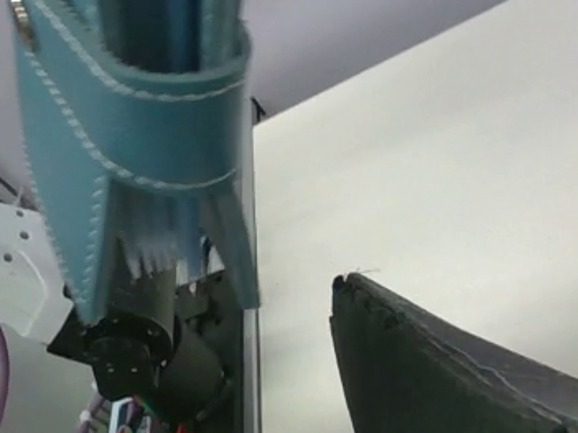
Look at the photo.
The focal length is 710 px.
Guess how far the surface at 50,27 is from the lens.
approx. 3.4 in
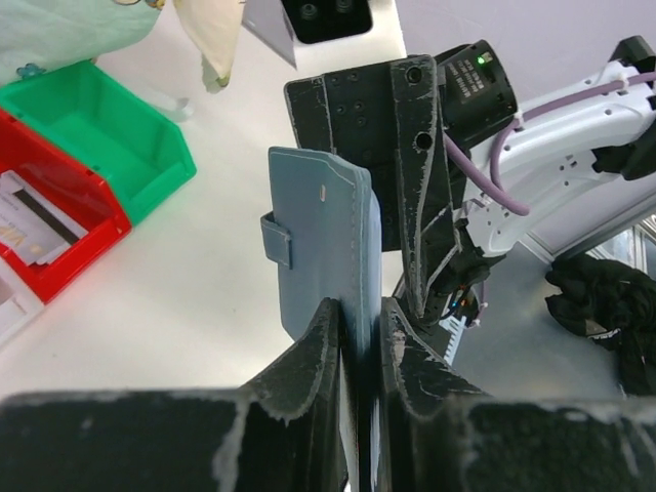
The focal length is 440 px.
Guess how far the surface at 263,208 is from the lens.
approx. 25.7 in
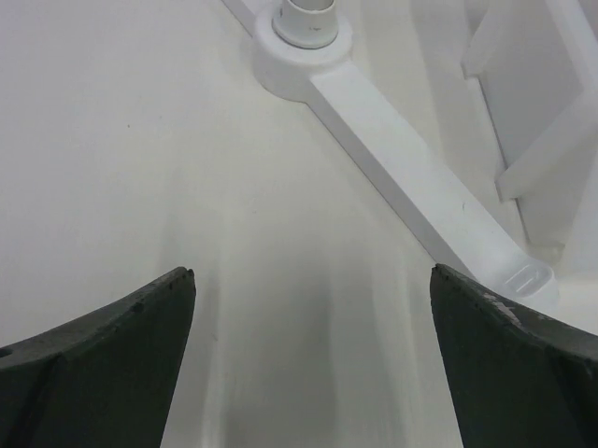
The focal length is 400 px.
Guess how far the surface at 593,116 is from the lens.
approx. 5.8 in
